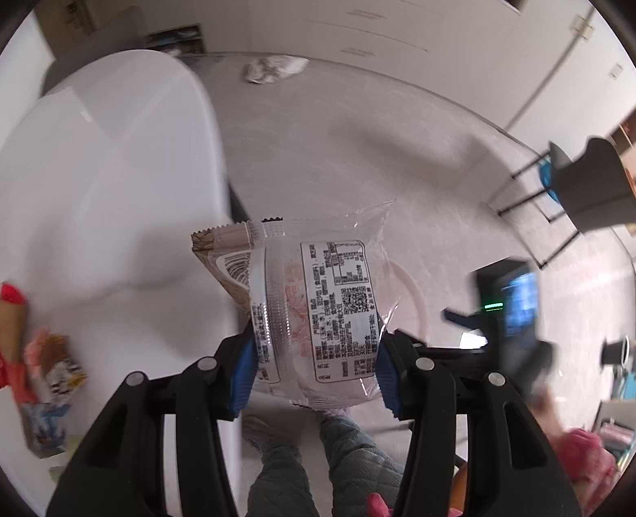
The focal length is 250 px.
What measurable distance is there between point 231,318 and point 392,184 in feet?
3.530

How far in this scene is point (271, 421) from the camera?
770 mm

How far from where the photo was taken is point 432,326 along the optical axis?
2.999 ft

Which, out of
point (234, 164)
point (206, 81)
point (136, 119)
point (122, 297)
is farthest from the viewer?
point (206, 81)

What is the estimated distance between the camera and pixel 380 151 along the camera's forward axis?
1.131m

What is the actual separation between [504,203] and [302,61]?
154.0cm

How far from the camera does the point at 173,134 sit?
0.633ft

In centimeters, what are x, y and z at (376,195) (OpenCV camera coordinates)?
(25.5, -27.8, 105.6)

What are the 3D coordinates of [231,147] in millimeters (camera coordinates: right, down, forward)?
(-417, -532, 1071)

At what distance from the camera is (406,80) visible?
1296 mm

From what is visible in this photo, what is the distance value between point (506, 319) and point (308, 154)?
3.607 ft

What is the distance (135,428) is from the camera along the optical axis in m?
0.043

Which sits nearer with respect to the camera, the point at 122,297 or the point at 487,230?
the point at 122,297

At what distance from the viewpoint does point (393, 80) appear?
4.402 ft

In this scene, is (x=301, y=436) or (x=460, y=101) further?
(x=460, y=101)

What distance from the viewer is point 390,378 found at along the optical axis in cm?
8.0

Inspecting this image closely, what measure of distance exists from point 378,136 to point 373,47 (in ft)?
2.252

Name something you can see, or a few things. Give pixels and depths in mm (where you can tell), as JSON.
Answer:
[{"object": "wrapper", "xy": [314, 313], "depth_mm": 100}, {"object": "counter", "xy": [95, 195]}]
